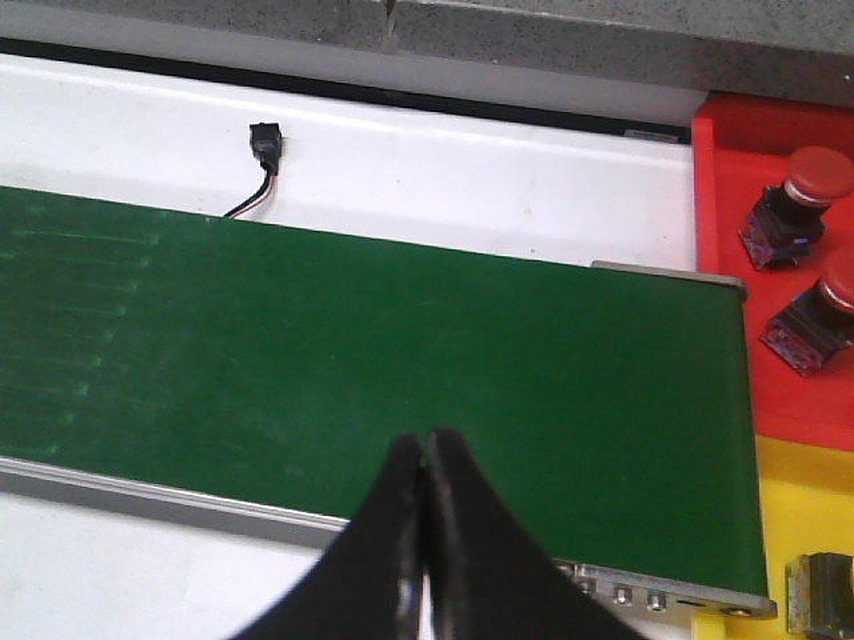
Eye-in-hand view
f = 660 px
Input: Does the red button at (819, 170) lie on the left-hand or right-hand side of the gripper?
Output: With the gripper as reference, the red button at (819, 170) sits to the right.
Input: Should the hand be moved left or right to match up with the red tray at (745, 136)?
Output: To center on the red tray, the arm must translate right.
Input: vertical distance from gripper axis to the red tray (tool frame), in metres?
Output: To bring the jaws onto the red tray vertically in the wrist view, the gripper should travel 0.019 meters up.
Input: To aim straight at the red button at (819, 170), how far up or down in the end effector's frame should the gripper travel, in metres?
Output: In the tool frame, the up-or-down offset from the tool line to the red button at (819, 170) is 0.013 meters up.
